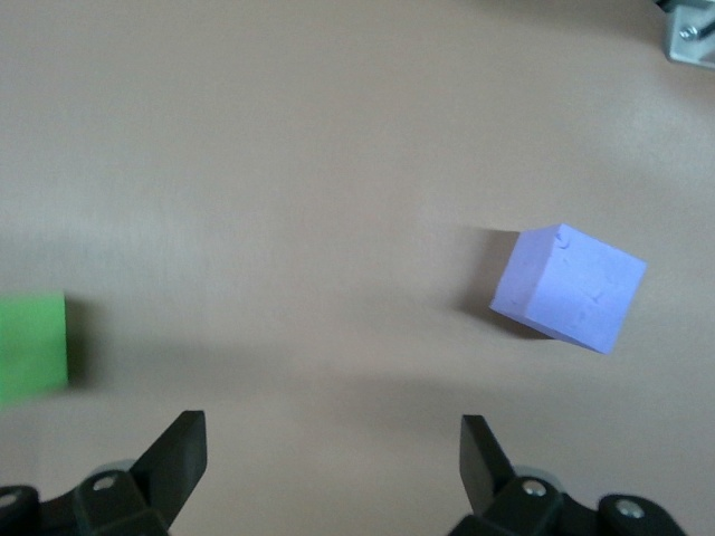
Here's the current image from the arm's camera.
What sign is the cube @ <34, 328>'s horizontal offset from centre if rightward counts as positive, negative or positive?
Answer: negative
To come at the cube @ <34, 328> from its side facing the gripper, should you approach it from its right or left, in the camera's view?
Answer: right
